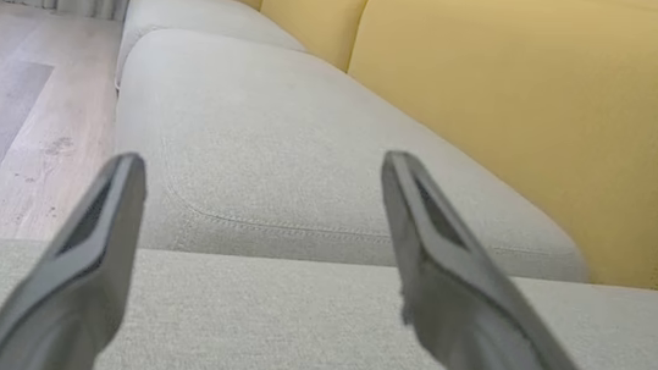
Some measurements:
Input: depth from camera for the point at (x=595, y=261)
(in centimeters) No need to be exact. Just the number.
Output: 84
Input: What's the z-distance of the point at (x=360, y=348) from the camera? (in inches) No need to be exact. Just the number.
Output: 15
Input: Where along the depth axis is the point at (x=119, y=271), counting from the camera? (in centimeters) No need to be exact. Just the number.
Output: 8
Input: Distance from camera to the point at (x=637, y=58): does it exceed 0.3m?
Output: yes
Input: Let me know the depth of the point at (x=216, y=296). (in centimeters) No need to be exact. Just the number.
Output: 39
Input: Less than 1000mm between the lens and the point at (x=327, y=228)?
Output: yes
